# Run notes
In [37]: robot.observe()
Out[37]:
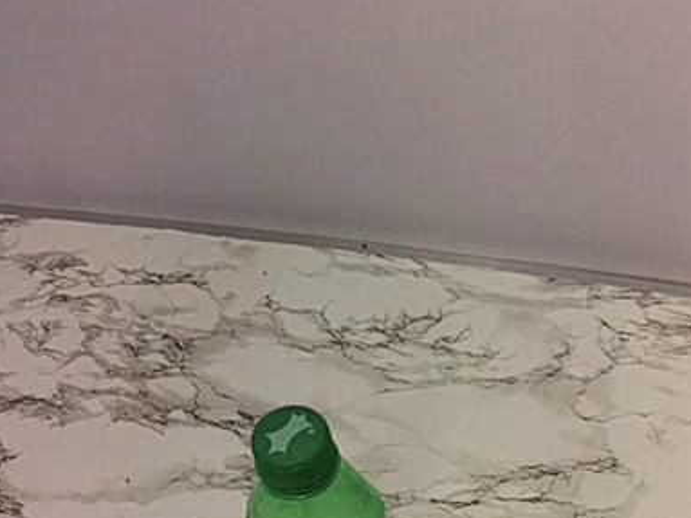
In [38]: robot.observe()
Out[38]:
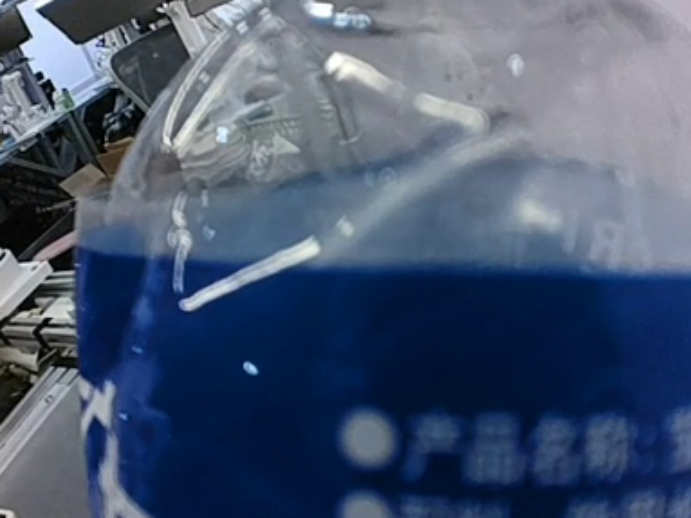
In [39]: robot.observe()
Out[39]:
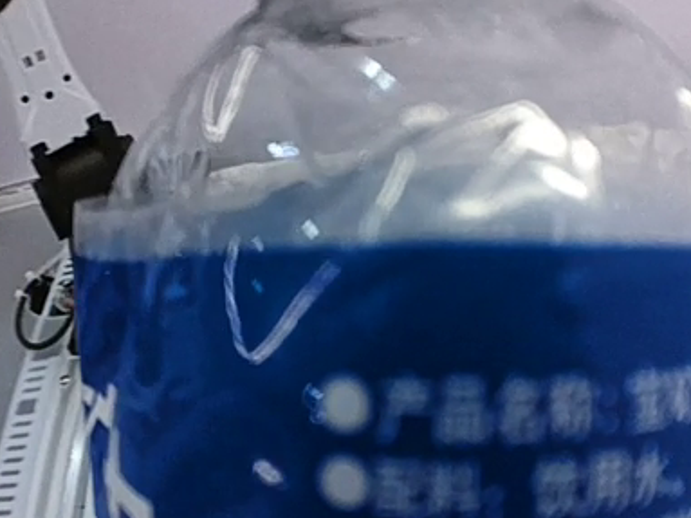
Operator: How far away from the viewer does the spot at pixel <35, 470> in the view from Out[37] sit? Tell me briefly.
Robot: About 0.398 meters from the camera.
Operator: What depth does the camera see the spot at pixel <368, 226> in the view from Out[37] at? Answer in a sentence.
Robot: The depth is 0.570 meters.
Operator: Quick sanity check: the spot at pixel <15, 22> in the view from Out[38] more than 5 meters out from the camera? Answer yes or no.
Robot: No
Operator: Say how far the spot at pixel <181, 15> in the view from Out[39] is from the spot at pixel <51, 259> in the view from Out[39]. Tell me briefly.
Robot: Approximately 0.286 meters.
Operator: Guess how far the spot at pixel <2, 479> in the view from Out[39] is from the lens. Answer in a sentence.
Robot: I'd estimate 0.387 meters.
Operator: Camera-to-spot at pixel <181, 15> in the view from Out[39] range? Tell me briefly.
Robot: Around 0.618 meters.
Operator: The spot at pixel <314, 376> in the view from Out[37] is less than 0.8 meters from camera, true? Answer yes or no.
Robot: Yes
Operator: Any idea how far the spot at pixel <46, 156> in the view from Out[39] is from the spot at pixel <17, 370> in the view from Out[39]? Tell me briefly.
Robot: Best guess: 0.184 meters.
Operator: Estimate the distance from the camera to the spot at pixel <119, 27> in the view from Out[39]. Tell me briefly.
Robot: Roughly 0.618 meters.
